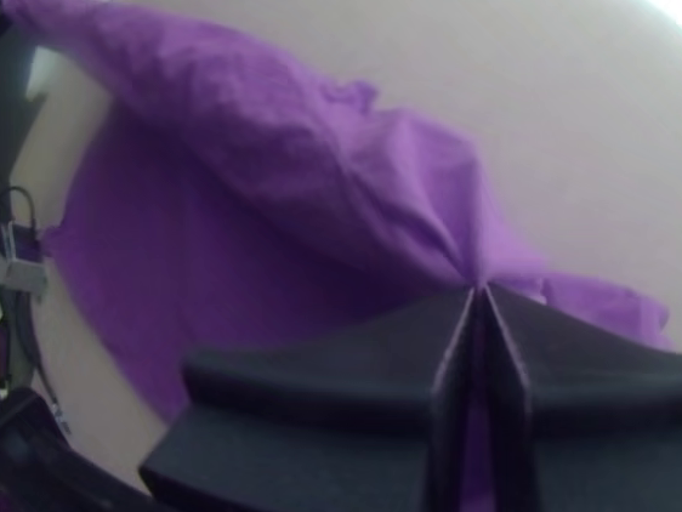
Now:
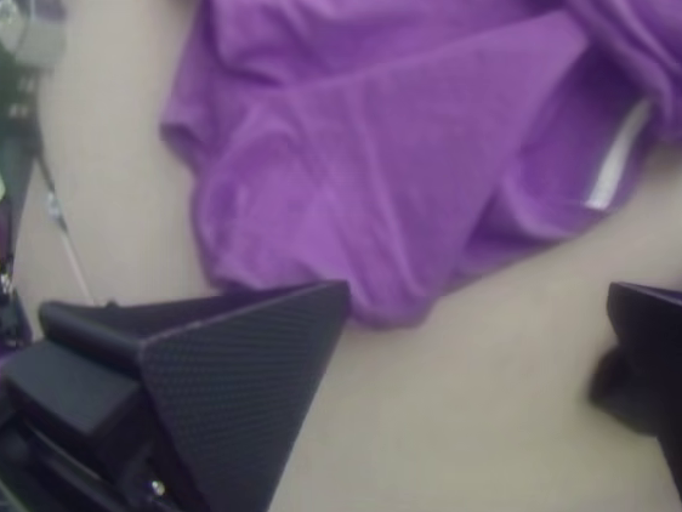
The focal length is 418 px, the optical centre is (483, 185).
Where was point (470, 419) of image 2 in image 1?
out of view
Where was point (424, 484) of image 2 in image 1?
out of view
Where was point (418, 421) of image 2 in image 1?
out of view
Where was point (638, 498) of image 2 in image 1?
out of view
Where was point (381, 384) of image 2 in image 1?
out of view
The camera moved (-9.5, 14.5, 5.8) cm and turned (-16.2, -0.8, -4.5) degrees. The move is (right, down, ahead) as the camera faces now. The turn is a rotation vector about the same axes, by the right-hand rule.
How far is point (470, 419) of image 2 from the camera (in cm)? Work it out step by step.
Match in image 1: out of view, so can't triangulate
Depth by eye ≈ 21.3 cm
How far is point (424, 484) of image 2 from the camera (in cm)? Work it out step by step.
Match in image 1: out of view, so can't triangulate
Depth by eye ≈ 21.7 cm
